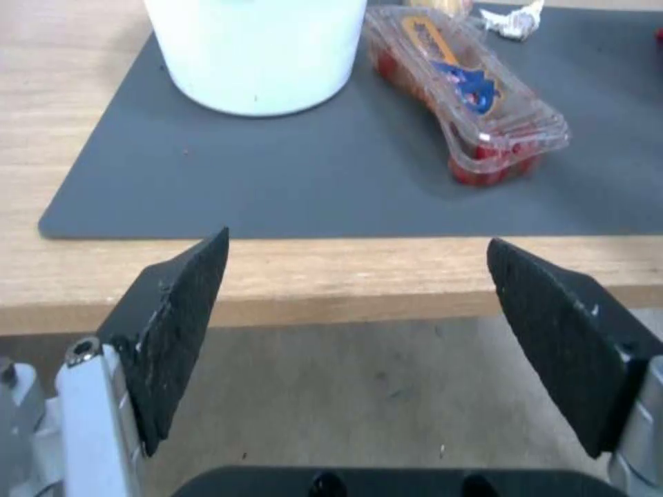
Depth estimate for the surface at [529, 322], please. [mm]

Approx. 102 mm.

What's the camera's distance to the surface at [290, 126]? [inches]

Approx. 11 in.

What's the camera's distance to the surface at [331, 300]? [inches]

Approx. 8 in.

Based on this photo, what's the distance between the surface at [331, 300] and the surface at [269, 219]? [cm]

Approx. 6 cm.

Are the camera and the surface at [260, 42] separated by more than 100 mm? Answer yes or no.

Yes.

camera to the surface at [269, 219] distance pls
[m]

Approx. 0.22 m.

